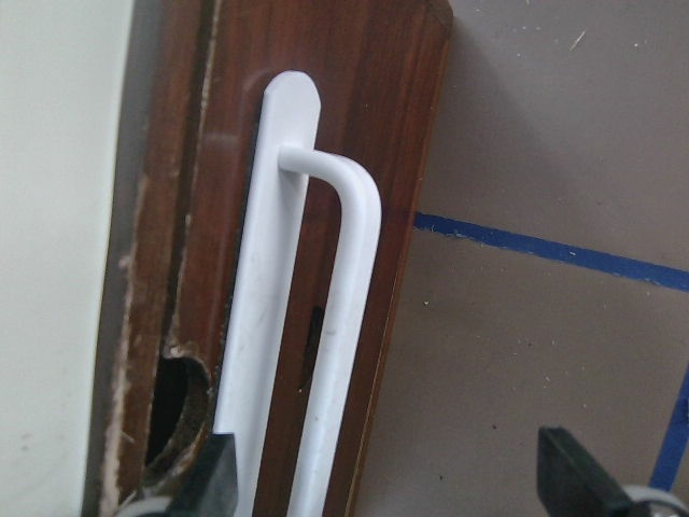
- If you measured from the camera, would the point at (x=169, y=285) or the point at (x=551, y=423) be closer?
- Should be the point at (x=169, y=285).
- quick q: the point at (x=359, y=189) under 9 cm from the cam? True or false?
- false
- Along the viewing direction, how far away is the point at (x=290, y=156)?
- Maybe 14.4 cm.
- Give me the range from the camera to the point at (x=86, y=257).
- Somewhere near 11.0 cm.
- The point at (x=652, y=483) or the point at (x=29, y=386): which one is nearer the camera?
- It looks like the point at (x=29, y=386) is nearer.
